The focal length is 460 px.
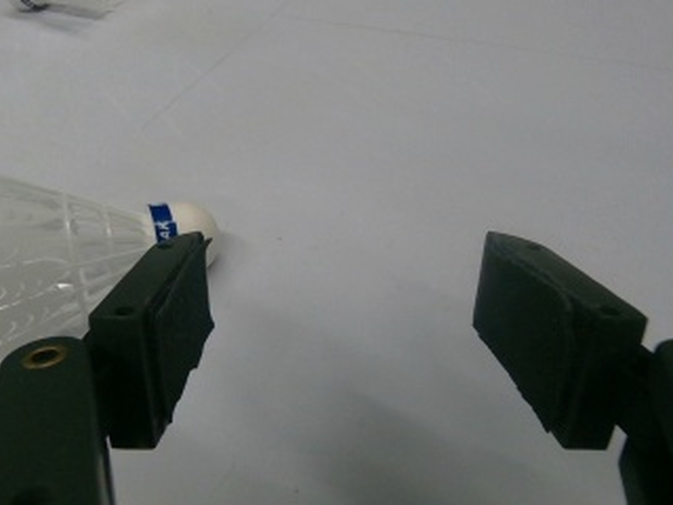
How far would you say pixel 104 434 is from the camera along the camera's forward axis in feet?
0.175

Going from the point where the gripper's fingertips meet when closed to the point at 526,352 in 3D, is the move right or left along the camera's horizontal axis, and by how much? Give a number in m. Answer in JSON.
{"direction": "right", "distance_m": 0.033}

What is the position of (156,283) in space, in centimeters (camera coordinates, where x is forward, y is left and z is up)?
(7.4, 3.0, -0.5)

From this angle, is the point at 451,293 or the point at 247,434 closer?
the point at 247,434

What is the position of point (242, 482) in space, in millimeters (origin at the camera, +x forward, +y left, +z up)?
(117, 24, -60)

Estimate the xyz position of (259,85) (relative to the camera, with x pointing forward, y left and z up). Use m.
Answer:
(0.243, 0.041, 0.090)

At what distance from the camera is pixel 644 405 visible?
6.7cm

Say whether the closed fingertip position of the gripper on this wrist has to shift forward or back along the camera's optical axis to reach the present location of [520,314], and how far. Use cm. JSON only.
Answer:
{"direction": "back", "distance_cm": 2.5}

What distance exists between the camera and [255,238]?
0.562ft

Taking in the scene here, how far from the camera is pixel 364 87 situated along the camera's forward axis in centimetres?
23.8

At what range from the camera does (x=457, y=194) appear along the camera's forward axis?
18.5 cm

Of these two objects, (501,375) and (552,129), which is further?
(552,129)

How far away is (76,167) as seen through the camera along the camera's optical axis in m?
0.202

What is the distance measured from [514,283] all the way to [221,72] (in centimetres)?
21.9

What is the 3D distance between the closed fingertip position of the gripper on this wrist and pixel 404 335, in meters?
0.042

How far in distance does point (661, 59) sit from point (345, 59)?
0.164 m

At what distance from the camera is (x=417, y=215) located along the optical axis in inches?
6.98

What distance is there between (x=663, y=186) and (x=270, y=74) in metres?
0.190

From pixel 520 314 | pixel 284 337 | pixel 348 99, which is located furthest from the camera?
pixel 348 99

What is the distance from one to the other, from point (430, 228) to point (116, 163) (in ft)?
0.467

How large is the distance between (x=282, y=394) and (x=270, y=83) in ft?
0.570

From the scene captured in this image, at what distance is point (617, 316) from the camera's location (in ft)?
0.230

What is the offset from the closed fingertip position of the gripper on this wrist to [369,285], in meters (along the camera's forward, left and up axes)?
(0.044, -0.010, -0.005)

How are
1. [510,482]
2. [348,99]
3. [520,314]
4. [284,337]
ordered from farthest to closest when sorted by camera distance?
[348,99] → [284,337] → [510,482] → [520,314]

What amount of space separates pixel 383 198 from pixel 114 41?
0.729 feet

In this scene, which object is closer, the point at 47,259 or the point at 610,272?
the point at 47,259

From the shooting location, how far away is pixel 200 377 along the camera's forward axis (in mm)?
136
